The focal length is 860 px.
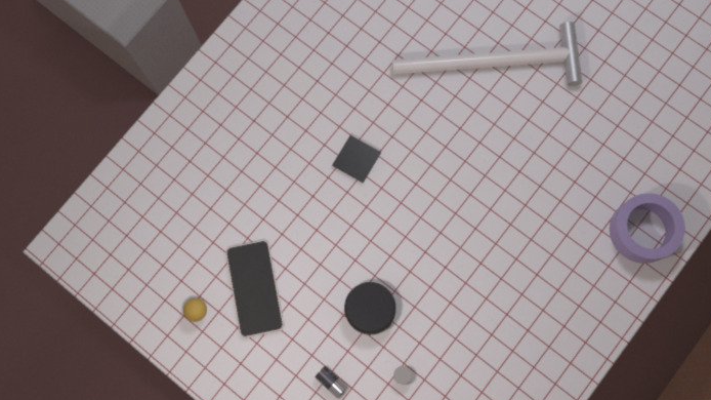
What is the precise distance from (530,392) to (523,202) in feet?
1.032

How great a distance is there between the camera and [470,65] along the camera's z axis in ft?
4.943

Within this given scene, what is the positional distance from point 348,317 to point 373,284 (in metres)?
0.067

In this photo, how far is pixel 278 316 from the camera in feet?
4.691

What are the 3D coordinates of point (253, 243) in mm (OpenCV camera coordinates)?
(-174, 74, 1458)

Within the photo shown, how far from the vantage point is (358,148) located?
149.1cm

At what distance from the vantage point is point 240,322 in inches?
56.27

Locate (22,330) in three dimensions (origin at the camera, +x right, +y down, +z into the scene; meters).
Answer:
(-0.903, 0.354, 2.302)

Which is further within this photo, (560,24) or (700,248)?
(700,248)

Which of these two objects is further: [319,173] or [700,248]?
[700,248]

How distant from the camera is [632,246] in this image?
1.400 meters

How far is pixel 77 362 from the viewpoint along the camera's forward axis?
2279 mm

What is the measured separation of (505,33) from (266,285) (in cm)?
61.6

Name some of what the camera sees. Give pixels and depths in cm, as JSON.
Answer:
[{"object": "hammer", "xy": [504, 58], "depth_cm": 150.3}, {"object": "battery", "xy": [331, 382], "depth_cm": 138.6}, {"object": "ball", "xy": [195, 310], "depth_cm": 140.5}]

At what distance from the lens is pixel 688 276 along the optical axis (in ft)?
7.508

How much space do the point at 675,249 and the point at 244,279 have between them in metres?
0.707

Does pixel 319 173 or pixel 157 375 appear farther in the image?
pixel 157 375

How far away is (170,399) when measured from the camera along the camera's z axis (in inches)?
88.64
